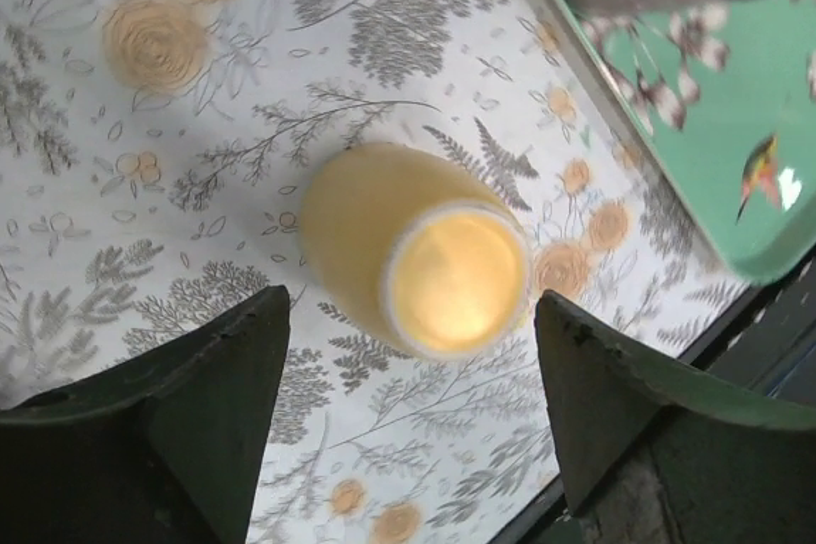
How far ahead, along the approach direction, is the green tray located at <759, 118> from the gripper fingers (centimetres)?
19.5 centimetres
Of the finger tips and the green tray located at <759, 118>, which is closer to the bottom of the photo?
the finger tips
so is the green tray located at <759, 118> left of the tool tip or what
no
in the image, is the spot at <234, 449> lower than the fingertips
yes
